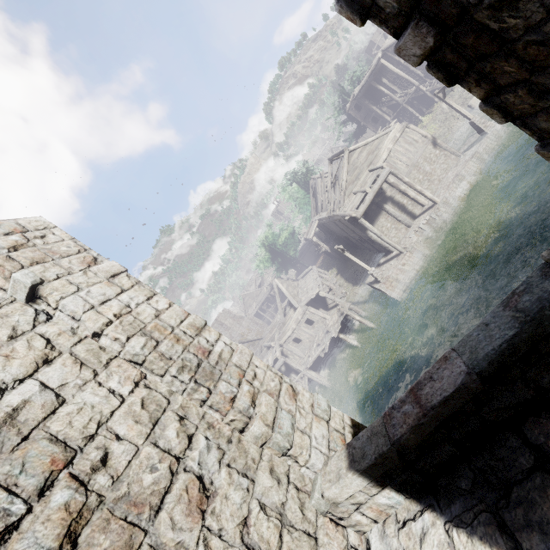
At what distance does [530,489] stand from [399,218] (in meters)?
24.1

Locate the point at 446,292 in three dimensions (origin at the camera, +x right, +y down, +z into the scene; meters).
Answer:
(10.70, 1.10, 17.16)

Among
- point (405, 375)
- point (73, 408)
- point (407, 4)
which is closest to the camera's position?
point (407, 4)

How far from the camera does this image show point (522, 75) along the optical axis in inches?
101

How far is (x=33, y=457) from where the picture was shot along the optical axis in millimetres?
2480

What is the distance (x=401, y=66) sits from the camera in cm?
3288

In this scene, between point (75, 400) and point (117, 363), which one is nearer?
point (75, 400)

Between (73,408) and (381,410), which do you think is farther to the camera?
(381,410)

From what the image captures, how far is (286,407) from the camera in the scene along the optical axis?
14.3 feet

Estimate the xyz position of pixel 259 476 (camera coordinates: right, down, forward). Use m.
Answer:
(-0.19, 2.59, 3.53)

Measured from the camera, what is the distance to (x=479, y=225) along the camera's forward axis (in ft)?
58.2

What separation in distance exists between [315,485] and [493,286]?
1480 centimetres

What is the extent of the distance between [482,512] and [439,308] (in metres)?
16.5

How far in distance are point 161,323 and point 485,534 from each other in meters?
4.39

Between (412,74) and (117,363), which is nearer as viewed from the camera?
(117,363)

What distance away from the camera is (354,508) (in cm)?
352

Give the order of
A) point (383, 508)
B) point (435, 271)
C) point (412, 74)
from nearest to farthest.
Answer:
point (383, 508) → point (435, 271) → point (412, 74)

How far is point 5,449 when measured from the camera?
242 centimetres

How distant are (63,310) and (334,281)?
30584 millimetres

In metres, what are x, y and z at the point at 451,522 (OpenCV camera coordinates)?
(1.81, 2.53, 2.82)

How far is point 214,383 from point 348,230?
26.2 m

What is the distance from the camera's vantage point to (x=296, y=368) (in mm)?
25719

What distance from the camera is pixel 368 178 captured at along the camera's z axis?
23297 mm
